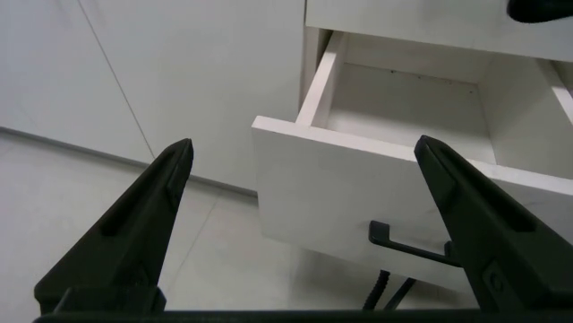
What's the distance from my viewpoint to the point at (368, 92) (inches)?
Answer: 23.2 inches
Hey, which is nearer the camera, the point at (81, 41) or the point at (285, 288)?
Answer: the point at (81, 41)
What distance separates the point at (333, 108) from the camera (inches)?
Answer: 21.9 inches
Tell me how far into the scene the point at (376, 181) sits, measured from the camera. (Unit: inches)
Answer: 11.2 inches
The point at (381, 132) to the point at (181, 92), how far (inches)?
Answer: 15.2 inches
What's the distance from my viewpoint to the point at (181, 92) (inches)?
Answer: 22.4 inches
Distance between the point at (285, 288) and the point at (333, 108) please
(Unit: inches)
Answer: 16.8 inches
